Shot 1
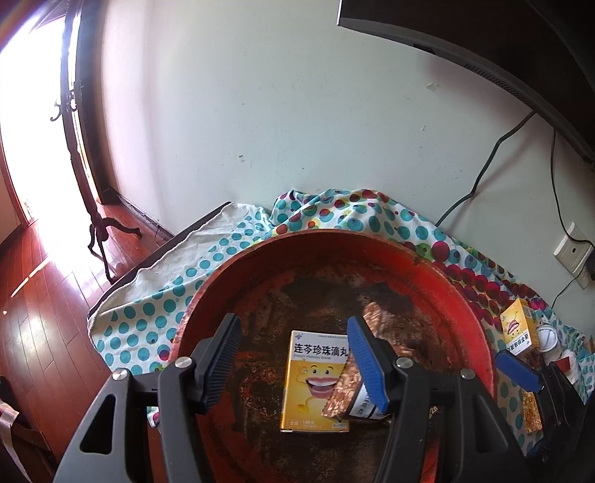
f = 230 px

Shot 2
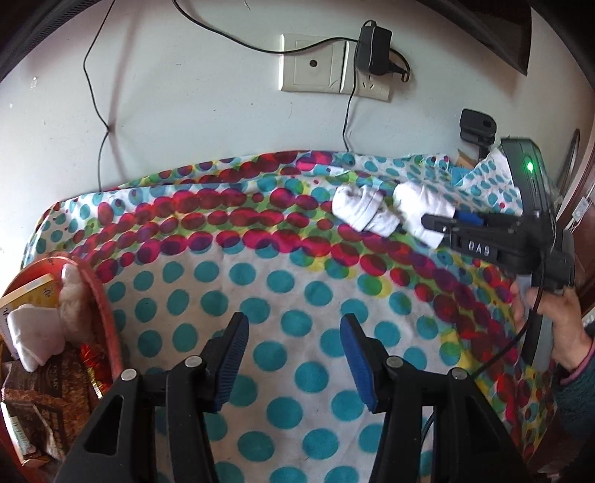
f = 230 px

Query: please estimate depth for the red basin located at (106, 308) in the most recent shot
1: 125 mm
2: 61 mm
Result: 1
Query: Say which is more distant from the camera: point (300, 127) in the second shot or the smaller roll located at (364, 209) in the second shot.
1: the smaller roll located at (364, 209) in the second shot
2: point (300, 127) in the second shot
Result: 2
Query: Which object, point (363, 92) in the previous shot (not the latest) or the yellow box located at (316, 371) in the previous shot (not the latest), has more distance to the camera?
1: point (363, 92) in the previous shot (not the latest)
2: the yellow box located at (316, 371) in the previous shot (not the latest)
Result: 1
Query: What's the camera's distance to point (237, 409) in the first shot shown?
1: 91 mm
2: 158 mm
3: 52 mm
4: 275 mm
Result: 2
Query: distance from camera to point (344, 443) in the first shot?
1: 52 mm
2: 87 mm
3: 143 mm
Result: 3
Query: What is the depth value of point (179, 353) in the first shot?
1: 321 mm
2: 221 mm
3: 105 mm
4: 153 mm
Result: 4
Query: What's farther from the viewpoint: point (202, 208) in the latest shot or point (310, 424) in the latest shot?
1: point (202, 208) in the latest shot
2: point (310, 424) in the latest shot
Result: 1
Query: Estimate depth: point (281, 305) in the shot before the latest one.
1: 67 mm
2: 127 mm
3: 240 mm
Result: 3
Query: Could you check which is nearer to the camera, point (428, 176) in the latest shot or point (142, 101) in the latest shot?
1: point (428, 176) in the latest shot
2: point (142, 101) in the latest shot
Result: 2
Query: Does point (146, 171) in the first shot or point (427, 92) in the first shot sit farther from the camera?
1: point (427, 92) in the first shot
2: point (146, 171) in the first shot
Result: 2
